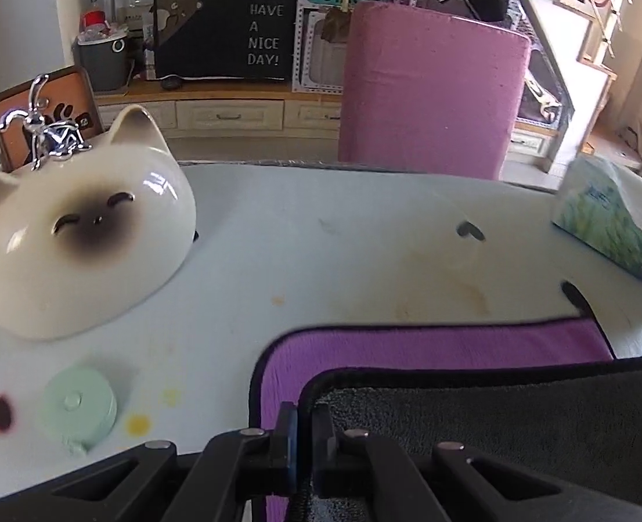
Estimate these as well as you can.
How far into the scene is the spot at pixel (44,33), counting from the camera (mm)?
It's 1412 mm away.

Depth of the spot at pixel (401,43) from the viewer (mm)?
That's 1442 mm.

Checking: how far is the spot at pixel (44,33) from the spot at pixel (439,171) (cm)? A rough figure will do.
It comes to 184 cm.

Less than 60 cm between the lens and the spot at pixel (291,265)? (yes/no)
Yes

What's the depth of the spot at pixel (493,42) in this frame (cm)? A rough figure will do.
It's about 146 cm away.

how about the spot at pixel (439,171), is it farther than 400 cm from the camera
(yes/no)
No

